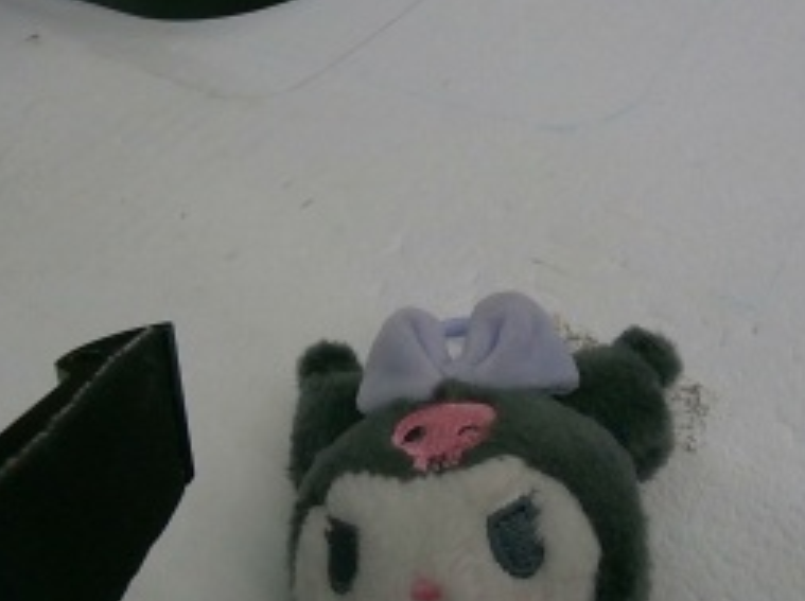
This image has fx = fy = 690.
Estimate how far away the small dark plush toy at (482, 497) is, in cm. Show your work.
True size ≈ 5.8 cm
Edge pixels: (297, 497), (637, 497)
Size in the image = 637 − 297 = 340 px
Depth = focal length × true size / size in the image = 690 × 5.8 / 340 = 11.8 cm
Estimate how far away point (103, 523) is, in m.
0.07
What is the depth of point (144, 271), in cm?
22.8
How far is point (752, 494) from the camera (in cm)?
15.9
